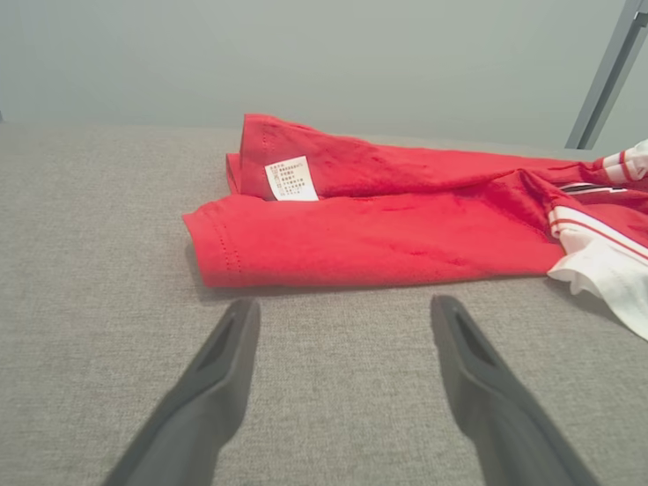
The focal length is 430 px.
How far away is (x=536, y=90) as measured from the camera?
722 mm

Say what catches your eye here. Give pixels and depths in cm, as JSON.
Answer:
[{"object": "grey post", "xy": [626, 39], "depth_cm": 68.1}]

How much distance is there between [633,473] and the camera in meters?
0.159

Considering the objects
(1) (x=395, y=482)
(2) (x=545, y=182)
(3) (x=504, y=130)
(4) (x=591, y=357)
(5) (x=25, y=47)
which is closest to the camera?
(1) (x=395, y=482)

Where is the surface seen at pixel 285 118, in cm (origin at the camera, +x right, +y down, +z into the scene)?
(-6.1, -20.0, 71.0)

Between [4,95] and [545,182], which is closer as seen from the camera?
[545,182]

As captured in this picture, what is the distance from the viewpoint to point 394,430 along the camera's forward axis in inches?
6.49

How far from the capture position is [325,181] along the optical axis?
0.873ft

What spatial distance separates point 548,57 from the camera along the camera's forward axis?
0.691 m

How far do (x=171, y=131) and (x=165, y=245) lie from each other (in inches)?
6.89

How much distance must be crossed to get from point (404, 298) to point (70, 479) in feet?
0.496

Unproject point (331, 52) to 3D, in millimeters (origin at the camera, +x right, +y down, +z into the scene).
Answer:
(11, -285, 657)

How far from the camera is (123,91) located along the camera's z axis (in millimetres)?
668

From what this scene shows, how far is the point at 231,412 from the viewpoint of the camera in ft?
0.266

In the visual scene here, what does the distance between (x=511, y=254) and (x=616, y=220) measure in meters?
0.087

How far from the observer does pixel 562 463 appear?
0.059 meters

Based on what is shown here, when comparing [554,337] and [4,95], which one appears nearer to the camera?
[554,337]

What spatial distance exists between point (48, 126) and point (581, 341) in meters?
0.420
